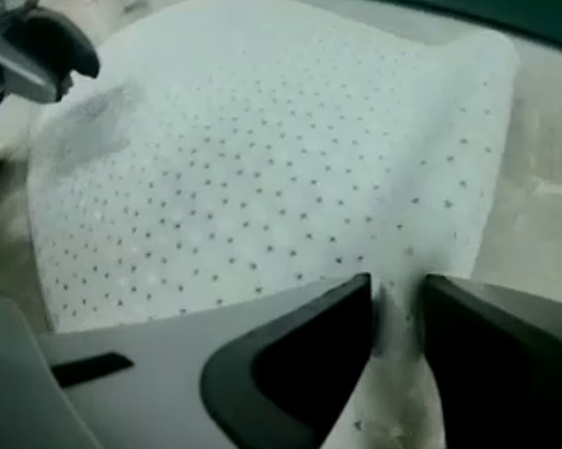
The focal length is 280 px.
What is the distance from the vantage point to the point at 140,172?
0.227m

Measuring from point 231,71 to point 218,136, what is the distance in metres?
0.081

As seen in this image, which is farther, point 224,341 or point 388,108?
point 388,108

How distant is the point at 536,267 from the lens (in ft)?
0.386

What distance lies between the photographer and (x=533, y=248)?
121mm

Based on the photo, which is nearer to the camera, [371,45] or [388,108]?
[388,108]

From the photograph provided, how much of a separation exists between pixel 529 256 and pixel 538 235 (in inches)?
0.61

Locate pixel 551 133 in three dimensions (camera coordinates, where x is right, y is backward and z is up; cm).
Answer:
(19.9, -13.7, 5.9)

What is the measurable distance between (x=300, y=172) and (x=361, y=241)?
61 millimetres

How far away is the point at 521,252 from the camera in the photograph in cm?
12.4

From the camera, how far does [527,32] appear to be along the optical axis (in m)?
0.171

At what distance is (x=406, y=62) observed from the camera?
20.0cm

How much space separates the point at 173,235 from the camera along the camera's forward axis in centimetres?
20.1

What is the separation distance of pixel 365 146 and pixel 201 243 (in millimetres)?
123

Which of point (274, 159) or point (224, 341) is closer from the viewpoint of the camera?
point (224, 341)

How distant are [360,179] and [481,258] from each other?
86 mm

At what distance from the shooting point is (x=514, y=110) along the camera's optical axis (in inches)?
6.08

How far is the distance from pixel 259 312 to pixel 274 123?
0.505 ft

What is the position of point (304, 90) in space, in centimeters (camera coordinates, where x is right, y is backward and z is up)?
(1.4, -21.5, 10.7)

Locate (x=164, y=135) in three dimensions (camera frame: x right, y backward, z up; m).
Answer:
(-0.101, -0.240, 0.069)

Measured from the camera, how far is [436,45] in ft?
0.692
